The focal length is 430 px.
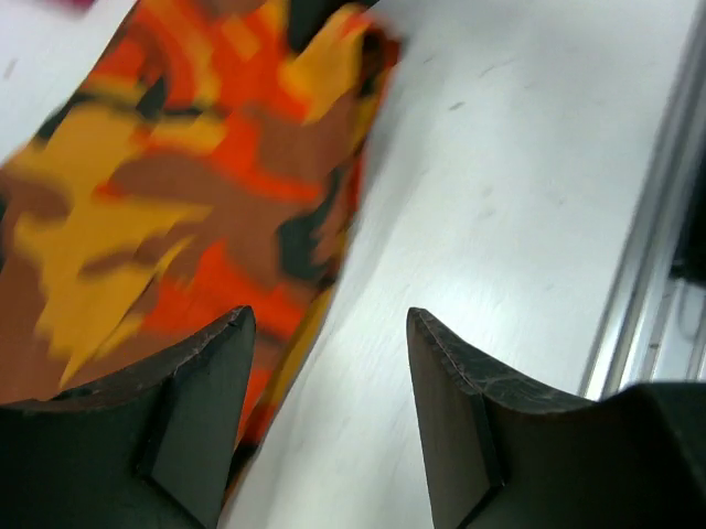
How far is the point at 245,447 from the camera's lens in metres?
0.271

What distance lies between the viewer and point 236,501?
26.5cm

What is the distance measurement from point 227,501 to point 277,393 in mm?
71

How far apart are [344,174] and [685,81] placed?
0.976 ft

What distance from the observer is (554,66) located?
34.6 cm

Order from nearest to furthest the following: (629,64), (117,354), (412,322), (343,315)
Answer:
(412,322)
(117,354)
(343,315)
(629,64)

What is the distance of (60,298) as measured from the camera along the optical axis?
267mm

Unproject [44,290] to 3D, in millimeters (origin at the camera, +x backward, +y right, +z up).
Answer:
(-269, -188, -14)

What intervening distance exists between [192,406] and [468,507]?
0.058 meters

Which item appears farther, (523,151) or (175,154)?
(523,151)

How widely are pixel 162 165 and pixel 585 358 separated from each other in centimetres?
31.1

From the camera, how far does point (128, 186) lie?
0.911 feet

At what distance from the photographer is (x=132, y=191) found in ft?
0.908

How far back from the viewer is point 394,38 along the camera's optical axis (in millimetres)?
349

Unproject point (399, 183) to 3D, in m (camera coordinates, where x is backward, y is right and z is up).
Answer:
(-0.318, 0.041, 0.063)

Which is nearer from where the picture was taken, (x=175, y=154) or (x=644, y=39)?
(x=175, y=154)

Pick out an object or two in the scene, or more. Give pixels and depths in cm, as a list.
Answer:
- cloth (189, 211): 27.1 cm

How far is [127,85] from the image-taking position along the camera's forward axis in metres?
0.297
